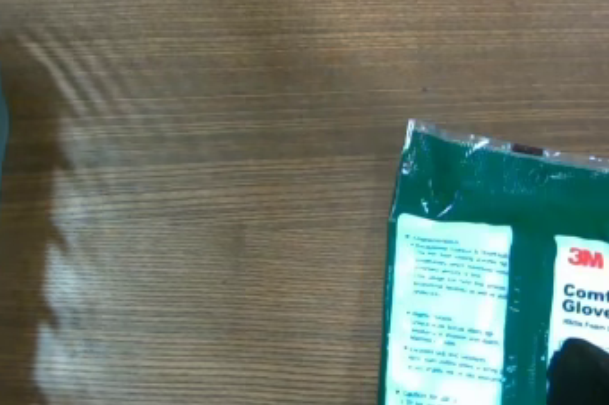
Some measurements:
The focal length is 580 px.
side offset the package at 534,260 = right by 12.9 cm
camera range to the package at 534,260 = 26.0 cm
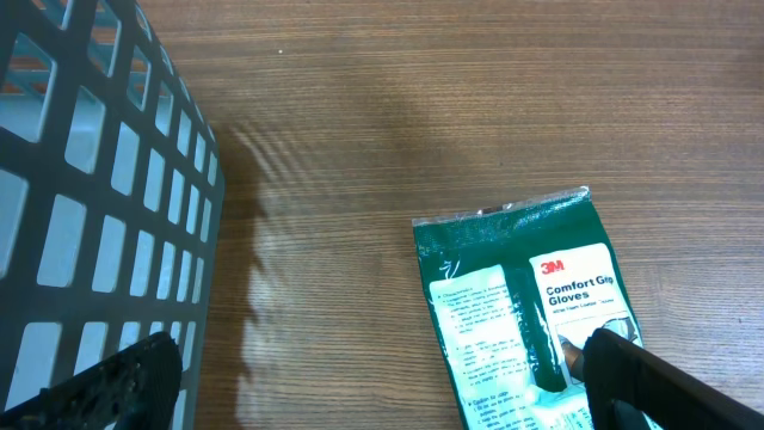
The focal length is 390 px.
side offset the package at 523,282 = right by 9.4 cm
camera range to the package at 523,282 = 26.0 cm
